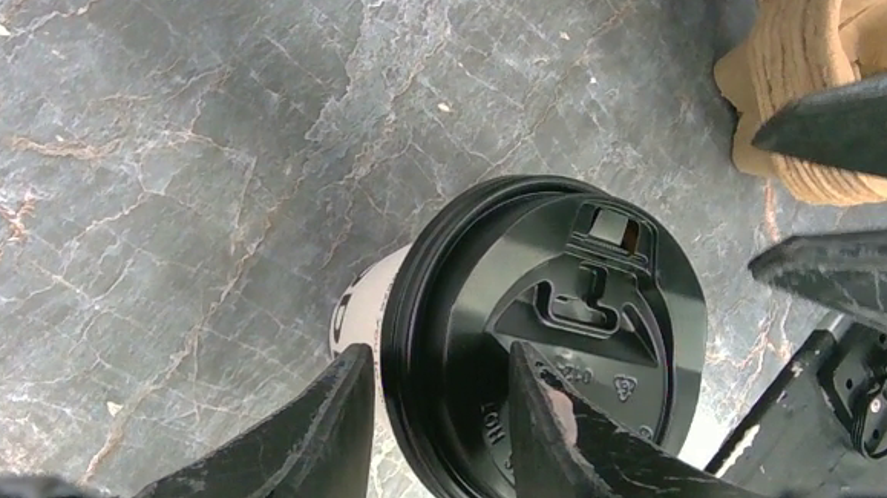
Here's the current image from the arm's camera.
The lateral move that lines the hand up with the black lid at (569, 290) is 3 cm to the right.
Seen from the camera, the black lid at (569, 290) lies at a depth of 16 cm.
